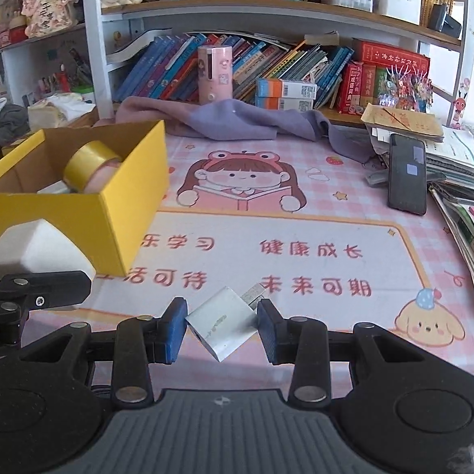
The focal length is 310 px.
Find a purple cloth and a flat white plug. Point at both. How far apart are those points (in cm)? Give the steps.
Purple cloth: at (231, 123), depth ≈ 63.7 cm
Flat white plug: at (225, 323), depth ≈ 13.2 cm
Gap in the image plane ≈ 28.2 cm
Depth gap = 63.7 - 13.2 = 50.5 cm
Distance = sqrt(gap in the image plane^2 + depth gap^2) = sqrt(28.2^2 + 50.5^2) = 57.8 cm
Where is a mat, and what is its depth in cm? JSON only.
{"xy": [312, 215], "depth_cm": 44.9}
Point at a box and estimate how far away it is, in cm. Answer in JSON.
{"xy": [76, 207], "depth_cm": 28.9}
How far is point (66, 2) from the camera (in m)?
0.56
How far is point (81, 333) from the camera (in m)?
0.08
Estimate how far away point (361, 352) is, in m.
0.07
